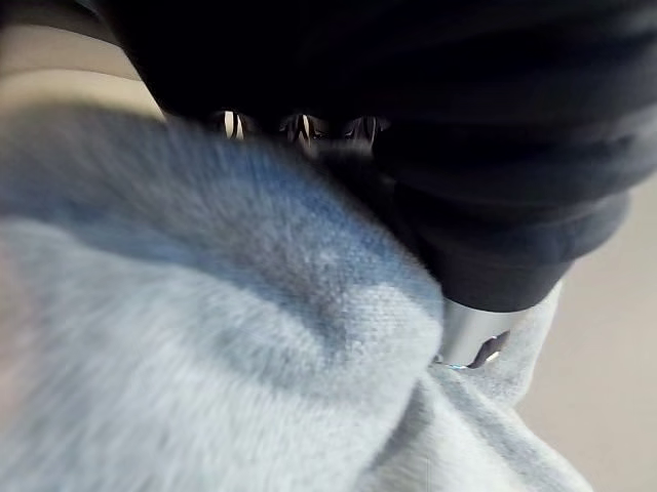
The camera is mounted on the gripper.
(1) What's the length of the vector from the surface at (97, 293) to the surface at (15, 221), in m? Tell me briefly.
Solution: 0.024 metres or so.
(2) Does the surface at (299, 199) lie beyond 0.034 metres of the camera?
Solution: yes
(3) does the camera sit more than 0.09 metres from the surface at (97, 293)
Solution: no
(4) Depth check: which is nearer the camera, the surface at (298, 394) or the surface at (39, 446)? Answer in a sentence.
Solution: The surface at (39, 446) is the nearer one.
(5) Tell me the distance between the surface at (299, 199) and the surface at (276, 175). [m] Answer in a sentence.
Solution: They're about 0.009 metres apart.
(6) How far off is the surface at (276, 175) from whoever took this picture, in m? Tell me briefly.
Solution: About 0.083 metres from the camera.
